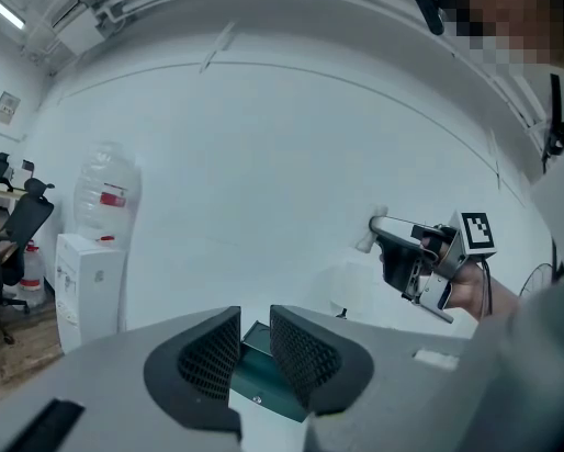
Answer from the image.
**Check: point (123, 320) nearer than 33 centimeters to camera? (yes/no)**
No.

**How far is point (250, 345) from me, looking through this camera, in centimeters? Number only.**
42.8

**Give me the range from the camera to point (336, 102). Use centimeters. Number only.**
80.6

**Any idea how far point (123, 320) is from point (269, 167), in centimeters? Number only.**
127.0

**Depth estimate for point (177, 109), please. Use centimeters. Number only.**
76.6

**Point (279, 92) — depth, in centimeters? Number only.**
79.5

